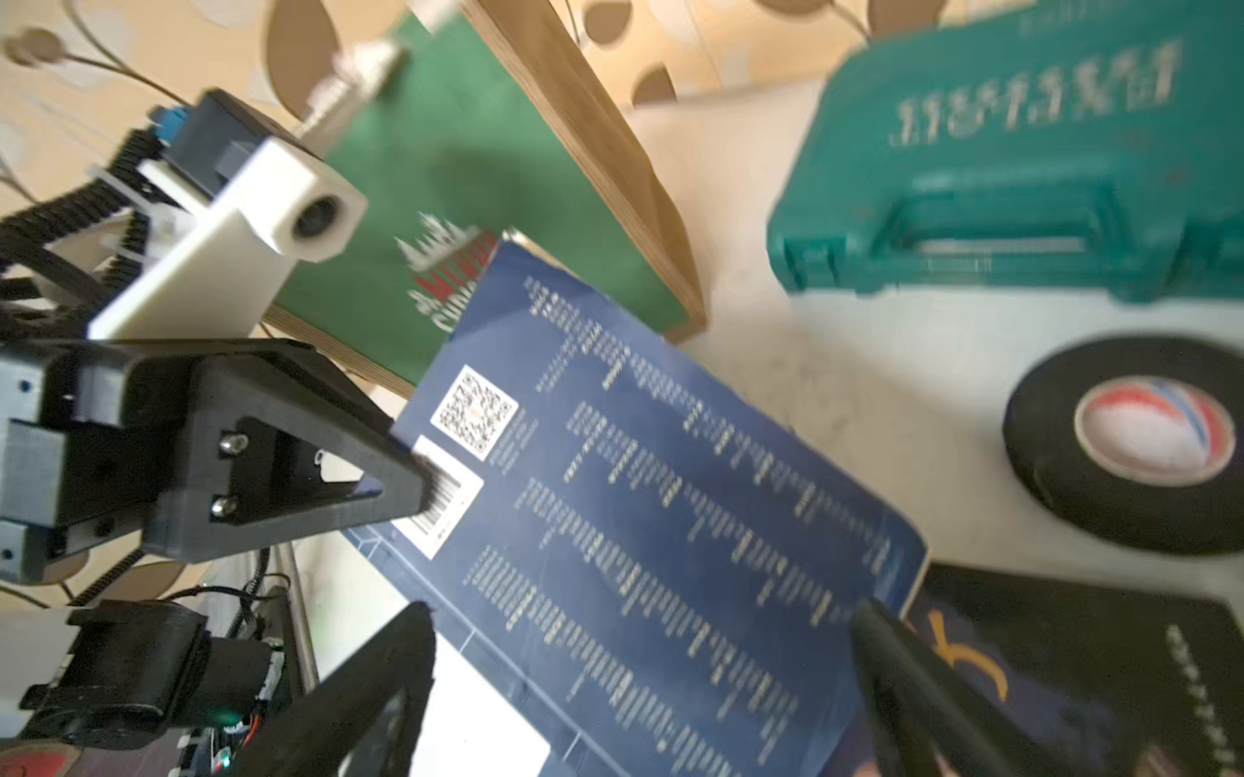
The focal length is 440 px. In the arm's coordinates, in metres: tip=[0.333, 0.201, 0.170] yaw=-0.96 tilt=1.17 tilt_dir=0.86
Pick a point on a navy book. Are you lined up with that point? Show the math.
Navy book: at (641, 557)
Going straight down, the gripper lands at: (737, 661)
Gap right in the picture ≈ -0.022 m
Gap up in the picture ≈ 0.028 m
Picture right, in the arm's axes = (cos(yaw), sin(yaw)) = (cos(-0.96), sin(-0.96)) = (0.574, -0.819)
Picture up, in the arm's axes = (-sin(yaw), cos(yaw)) = (0.819, 0.574)
Move = gap right × picture right + gap up × picture up = -0.022 × (0.574, -0.819) + 0.028 × (0.819, 0.574) = (0.010, 0.034) m
New position = tip + move = (0.333, 0.201) + (0.010, 0.034) = (0.343, 0.235) m
Length of the move = √(0.010² + 0.034²) = 0.035 m
Lined up (within 0.02 m)? 0.035 ≥ 0.02, so no
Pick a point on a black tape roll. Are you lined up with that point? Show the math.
Black tape roll: at (1082, 497)
Going straight down, the gripper lands at: (737, 661)
Gap right in the picture ≈ 0.128 m
Gap up in the picture ≈ 0.057 m
Picture right, in the arm's axes = (cos(yaw), sin(yaw)) = (cos(-0.96), sin(-0.96)) = (0.574, -0.819)
Picture up, in the arm's axes = (-sin(yaw), cos(yaw)) = (0.819, 0.574)
Move = gap right × picture right + gap up × picture up = 0.128 × (0.574, -0.819) + 0.057 × (0.819, 0.574) = (0.120, -0.072) m
New position = tip + move = (0.333, 0.201) + (0.120, -0.072) = (0.453, 0.129) m
Length of the move = √(0.120² + (-0.072)²) = 0.140 m
Lined up (within 0.02 m)? 0.140 ≥ 0.02, so no
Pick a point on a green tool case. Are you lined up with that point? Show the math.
Green tool case: at (1025, 149)
Going straight down, the gripper lands at: (737, 661)
Gap right in the picture ≈ 0.170 m
Gap up in the picture ≈ 0.211 m
Picture right, in the arm's axes = (cos(yaw), sin(yaw)) = (cos(-0.96), sin(-0.96)) = (0.574, -0.819)
Picture up, in the arm's axes = (-sin(yaw), cos(yaw)) = (0.819, 0.574)
Move = gap right × picture right + gap up × picture up = 0.170 × (0.574, -0.819) + 0.211 × (0.819, 0.574) = (0.270, -0.018) m
New position = tip + move = (0.333, 0.201) + (0.270, -0.018) = (0.603, 0.183) m
Length of the move = √(0.270² + (-0.018)²) = 0.271 m
Lined up (within 0.02 m)? 0.271 ≥ 0.02, so no
